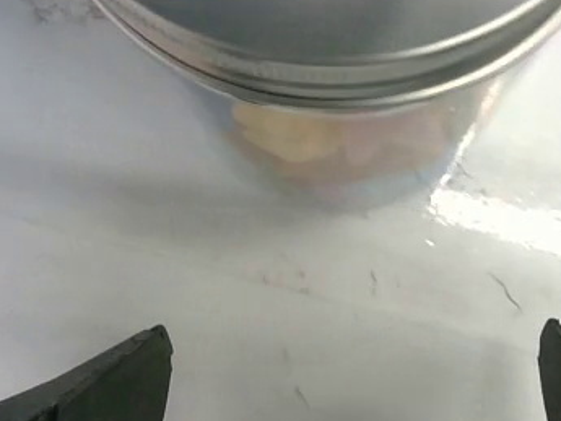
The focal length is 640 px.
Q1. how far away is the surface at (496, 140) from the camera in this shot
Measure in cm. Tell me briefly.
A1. The surface at (496, 140) is at a depth of 17.1 centimetres.

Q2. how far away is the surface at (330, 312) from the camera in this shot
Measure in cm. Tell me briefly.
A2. The surface at (330, 312) is at a depth of 16.8 centimetres.

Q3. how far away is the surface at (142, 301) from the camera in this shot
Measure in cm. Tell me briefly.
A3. The surface at (142, 301) is at a depth of 17.4 centimetres.

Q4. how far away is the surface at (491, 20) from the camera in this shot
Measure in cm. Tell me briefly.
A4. The surface at (491, 20) is at a depth of 7.8 centimetres.

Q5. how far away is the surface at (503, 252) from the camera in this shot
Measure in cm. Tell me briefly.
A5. The surface at (503, 252) is at a depth of 16.6 centimetres.

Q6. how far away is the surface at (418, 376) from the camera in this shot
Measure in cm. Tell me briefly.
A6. The surface at (418, 376) is at a depth of 16.3 centimetres.

